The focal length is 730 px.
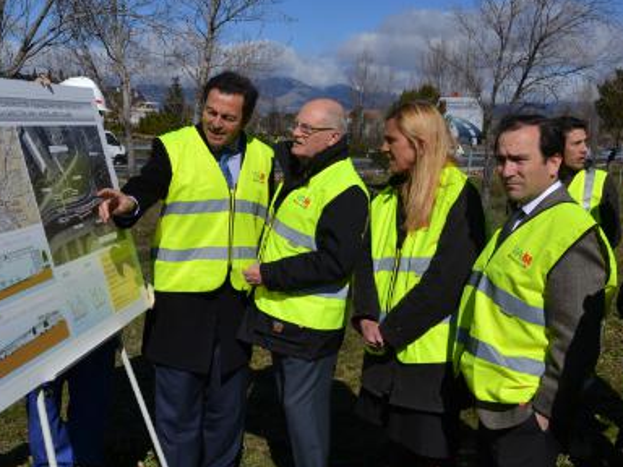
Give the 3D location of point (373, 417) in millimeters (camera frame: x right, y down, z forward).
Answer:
(296, 882, 3522)

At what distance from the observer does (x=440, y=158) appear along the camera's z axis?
10.9 feet

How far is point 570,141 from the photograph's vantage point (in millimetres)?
4693

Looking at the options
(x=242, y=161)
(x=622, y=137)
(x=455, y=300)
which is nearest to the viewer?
(x=455, y=300)

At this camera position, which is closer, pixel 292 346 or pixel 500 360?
pixel 500 360

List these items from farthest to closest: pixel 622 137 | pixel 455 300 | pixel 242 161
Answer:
pixel 622 137 > pixel 242 161 > pixel 455 300

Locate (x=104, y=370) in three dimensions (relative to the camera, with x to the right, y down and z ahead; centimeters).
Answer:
(-117, 77, 403)

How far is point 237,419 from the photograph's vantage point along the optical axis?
4079mm

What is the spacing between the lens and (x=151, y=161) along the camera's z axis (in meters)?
3.69

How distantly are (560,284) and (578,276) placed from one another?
65 mm

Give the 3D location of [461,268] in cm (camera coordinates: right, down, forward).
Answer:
(65, 15, 324)

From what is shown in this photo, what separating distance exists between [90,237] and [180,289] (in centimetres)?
59

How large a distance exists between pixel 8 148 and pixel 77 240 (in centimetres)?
54

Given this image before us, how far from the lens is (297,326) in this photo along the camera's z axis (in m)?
3.61

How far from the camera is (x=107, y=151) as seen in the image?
3705 millimetres

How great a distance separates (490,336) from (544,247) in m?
0.39

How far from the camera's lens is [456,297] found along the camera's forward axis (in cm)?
326

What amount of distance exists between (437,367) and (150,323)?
60.0 inches

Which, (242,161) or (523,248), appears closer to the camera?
(523,248)

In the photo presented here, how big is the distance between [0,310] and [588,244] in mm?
2127

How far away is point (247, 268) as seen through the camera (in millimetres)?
3685

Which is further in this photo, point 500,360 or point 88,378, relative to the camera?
point 88,378

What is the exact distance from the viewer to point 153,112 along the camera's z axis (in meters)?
41.4
